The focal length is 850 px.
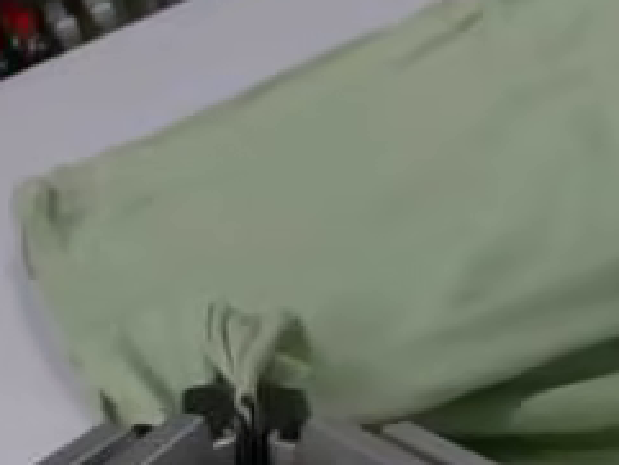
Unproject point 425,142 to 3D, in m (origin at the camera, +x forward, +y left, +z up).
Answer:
(0.395, -0.051, 0.041)

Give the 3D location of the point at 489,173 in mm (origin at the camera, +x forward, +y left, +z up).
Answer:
(359, -72, 24)

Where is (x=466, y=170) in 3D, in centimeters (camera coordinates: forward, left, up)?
(36.5, -6.4, 2.6)

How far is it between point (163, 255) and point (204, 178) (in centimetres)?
5.9

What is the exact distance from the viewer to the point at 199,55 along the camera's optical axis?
21.93 inches

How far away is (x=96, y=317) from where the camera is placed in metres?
0.346

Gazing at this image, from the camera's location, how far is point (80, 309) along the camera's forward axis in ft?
1.154

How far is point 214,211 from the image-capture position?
1.282 feet

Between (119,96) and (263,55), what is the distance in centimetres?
9.6

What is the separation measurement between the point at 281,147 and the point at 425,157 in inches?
2.98

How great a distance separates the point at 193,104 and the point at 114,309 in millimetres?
189

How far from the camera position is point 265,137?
43.0 centimetres

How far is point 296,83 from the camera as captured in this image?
46.4 centimetres

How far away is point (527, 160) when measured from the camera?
1.180ft

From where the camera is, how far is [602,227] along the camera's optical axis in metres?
0.312

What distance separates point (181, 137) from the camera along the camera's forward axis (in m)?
0.445

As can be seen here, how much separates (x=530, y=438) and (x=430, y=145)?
0.512 ft
